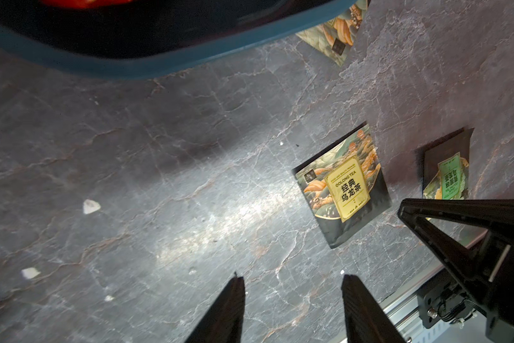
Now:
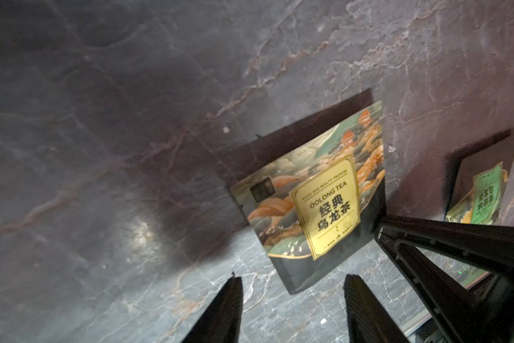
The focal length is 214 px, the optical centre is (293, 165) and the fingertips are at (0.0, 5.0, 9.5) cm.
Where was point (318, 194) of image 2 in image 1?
[340, 178]
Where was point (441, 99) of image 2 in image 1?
[403, 115]
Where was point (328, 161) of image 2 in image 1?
[343, 159]
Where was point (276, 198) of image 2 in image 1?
[317, 180]
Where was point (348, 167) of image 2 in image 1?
[355, 162]
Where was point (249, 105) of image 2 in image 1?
[292, 130]
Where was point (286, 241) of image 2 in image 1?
[324, 207]
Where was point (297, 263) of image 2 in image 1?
[332, 223]
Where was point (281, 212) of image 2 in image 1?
[320, 188]
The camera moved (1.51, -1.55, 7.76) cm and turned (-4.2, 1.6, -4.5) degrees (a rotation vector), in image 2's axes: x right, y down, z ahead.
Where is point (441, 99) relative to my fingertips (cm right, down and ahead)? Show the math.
Match in image 1: (403, 115)
Lens distortion: small
Corrected for the turn = (403, 115) rotated by (4.2, -1.6, 4.5) degrees = (402, 108)
Shift in x = 402 - 441 = -39 px
Pixels from centre = 402 - 293 = 109 px
Depth = (focal length * move right - pixels from centre * move ahead) / shift = (214 * 1.51 - 109 * 7.76) / (-39) = (323.14 - 845.84) / (-39) = -522.7 / (-39) = 13.4 cm
Right of the camera: about 9.2 cm
Down from the camera: about -3.9 cm
From the fingertips = (right, down, depth) - fingertips = (9.2, -3.9, 13.4) - (0.0, 5.0, 9.5) = (9.2, -8.9, 3.9) cm
If I closed now, would that point be between the fingertips? no
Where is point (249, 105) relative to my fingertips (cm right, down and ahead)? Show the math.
Match in image 1: (292, 130)
Lens distortion: small
Corrected for the turn = (292, 130) rotated by (4.2, -1.6, 4.5) degrees = (289, 113)
Shift in x = 289 - 249 = 40 px
Pixels from centre = 289 - 293 = -4 px
Depth = (focal length * move right - pixels from centre * move ahead) / shift = (214 * 1.51 - (-4) * 7.76) / 40 = (323.14 - (-31.04)) / 40 = 354.18 / 40 = 8.9 cm
Right of the camera: about -1.8 cm
Down from the camera: about -2.3 cm
From the fingertips = (right, down, depth) - fingertips = (-1.8, -2.3, 8.9) - (0.0, 5.0, 9.5) = (-1.8, -7.3, -0.6) cm
If I closed now, would that point be between the fingertips? no
